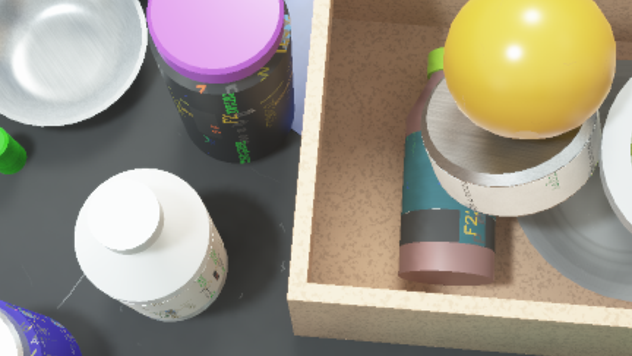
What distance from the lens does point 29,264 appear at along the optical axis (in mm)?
503

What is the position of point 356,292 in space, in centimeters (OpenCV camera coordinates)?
(1.5, 4.3, 33.0)

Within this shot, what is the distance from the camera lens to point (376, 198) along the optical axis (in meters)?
0.510

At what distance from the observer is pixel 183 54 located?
0.381 metres

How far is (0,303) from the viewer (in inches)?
16.23

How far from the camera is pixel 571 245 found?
493 millimetres

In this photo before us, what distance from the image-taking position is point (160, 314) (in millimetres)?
455

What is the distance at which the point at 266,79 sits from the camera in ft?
1.324

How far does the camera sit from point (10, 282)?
501mm

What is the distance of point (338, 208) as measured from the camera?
50.8 cm
